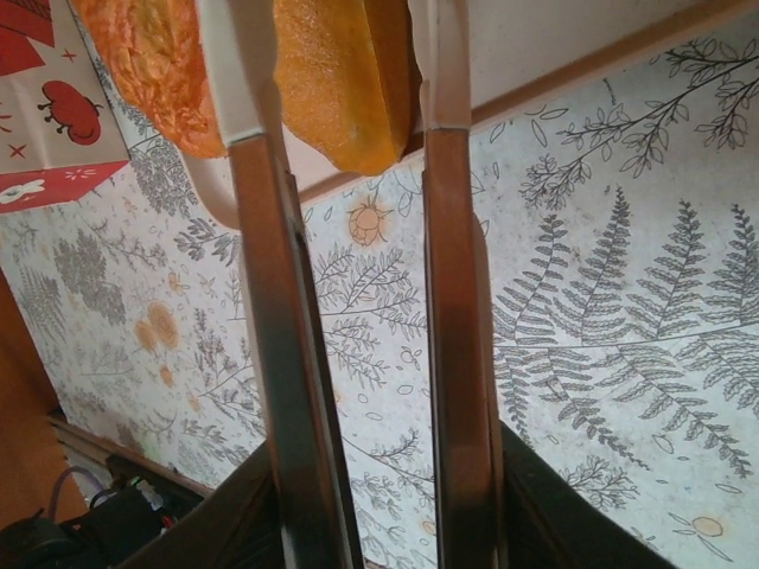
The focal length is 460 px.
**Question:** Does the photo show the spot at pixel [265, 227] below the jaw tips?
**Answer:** No

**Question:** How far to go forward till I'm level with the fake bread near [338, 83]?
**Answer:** Approximately 0.082m

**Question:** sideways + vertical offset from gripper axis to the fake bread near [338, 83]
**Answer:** 0.015m left, 0.064m up

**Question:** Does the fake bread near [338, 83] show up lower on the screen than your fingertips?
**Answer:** No

